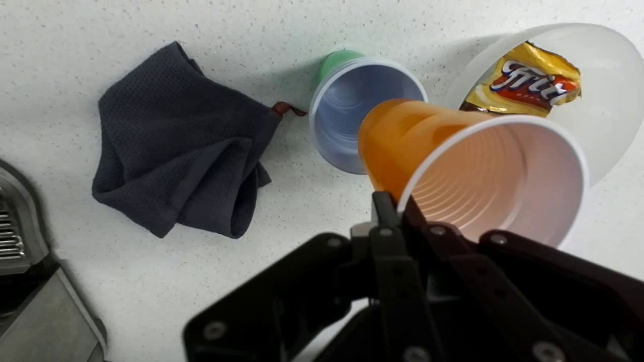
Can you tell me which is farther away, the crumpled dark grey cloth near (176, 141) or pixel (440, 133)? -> Measured from the camera, the farther of the crumpled dark grey cloth near (176, 141) and pixel (440, 133) is the crumpled dark grey cloth near (176, 141).
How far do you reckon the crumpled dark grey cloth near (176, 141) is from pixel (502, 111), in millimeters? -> As the crow flies, the crumpled dark grey cloth near (176, 141) to pixel (502, 111) is 344 mm.
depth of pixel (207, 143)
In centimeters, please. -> The depth of pixel (207, 143) is 39.4 cm.
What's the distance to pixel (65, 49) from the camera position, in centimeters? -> From the lens, pixel (65, 49) is about 35.2 cm away.
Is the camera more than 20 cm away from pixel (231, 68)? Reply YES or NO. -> YES
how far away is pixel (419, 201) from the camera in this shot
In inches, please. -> The estimated depth of pixel (419, 201) from the camera is 9.4 in.
